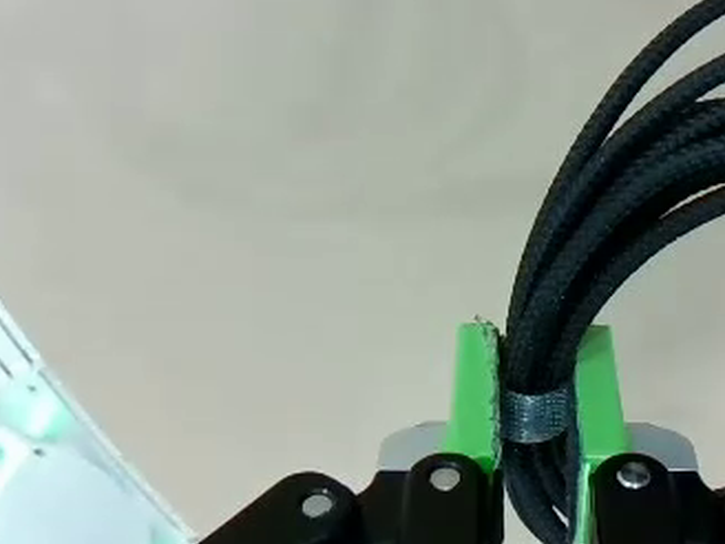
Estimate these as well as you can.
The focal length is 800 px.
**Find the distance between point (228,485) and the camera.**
38.5 cm.

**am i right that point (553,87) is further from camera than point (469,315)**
No.

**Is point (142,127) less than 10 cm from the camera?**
No.

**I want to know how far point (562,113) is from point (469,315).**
9.0 cm.

